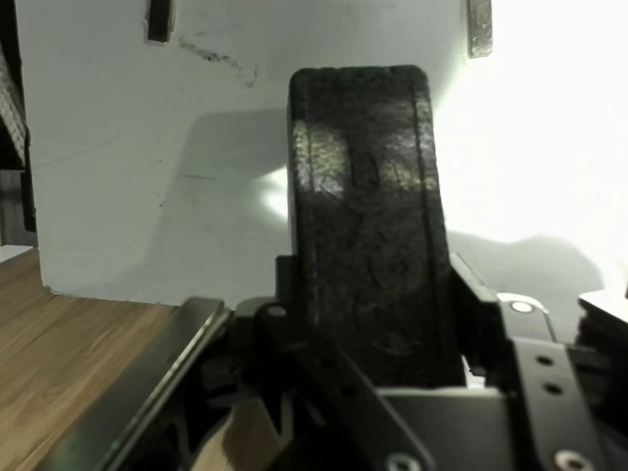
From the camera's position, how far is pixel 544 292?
24.0 centimetres

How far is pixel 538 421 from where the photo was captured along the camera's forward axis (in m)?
0.08

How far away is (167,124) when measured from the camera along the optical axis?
0.23 metres

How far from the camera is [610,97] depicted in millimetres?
218

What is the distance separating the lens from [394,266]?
0.15 metres

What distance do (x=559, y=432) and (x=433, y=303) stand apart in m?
0.07

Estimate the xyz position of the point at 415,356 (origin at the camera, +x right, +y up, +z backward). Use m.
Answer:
(0.029, -0.035, -0.141)

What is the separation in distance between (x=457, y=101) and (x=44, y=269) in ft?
0.75

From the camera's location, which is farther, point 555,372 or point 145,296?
point 145,296

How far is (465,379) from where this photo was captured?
0.14m

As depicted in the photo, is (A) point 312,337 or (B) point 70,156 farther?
(B) point 70,156

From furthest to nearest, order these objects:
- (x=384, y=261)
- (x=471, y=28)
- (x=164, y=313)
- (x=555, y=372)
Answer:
(x=164, y=313) → (x=471, y=28) → (x=384, y=261) → (x=555, y=372)

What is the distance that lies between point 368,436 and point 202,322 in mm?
52

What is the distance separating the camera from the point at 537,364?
0.326ft

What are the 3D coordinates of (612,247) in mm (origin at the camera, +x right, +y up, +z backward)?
(139, -6, -232)

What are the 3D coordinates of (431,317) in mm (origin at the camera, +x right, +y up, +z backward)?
(35, -24, -145)

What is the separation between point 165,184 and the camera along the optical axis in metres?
0.24

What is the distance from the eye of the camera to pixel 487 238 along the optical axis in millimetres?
236

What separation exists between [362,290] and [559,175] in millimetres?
135

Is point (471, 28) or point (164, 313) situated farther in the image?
point (164, 313)

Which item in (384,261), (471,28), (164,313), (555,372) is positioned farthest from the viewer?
(164,313)

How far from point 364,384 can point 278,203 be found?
156 millimetres

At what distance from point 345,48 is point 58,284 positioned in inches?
7.60
